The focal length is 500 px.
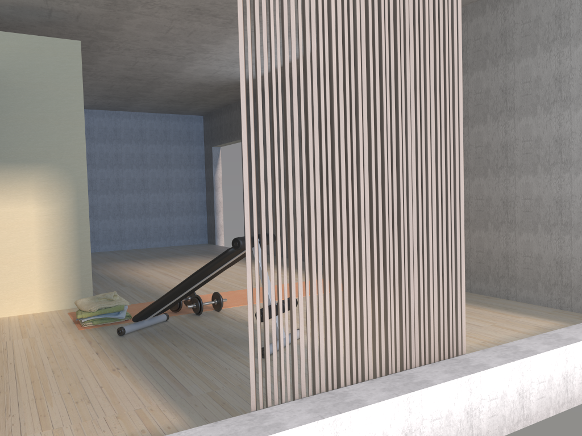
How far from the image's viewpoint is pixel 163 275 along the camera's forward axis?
6.65m

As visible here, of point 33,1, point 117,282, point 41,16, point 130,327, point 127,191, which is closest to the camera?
point 130,327

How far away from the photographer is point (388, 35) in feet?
6.88

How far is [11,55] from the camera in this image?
4.45 m

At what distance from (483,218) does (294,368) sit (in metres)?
3.46

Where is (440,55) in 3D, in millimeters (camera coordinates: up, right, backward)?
(711, 654, -2210)

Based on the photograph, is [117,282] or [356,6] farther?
[117,282]

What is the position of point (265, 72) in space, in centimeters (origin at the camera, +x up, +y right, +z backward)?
(51, -9, -177)

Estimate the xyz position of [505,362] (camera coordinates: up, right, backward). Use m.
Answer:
(-0.62, 0.93, -2.18)

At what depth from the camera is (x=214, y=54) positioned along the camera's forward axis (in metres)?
6.22

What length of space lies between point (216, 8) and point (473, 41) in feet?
7.98

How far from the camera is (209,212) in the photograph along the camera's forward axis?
10.8 metres

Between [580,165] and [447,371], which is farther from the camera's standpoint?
[580,165]

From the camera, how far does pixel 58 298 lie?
185 inches

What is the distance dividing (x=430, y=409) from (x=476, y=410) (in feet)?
0.88

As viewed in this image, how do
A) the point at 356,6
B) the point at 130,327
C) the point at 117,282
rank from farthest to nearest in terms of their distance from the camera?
1. the point at 117,282
2. the point at 130,327
3. the point at 356,6

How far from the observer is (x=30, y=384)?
2800mm

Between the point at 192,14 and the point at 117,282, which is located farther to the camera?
the point at 117,282

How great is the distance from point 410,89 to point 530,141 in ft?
8.75

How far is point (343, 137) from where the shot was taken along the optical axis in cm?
195

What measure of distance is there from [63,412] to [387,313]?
1619 mm

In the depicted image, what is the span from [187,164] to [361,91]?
9078 mm

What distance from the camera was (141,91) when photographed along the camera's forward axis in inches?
323
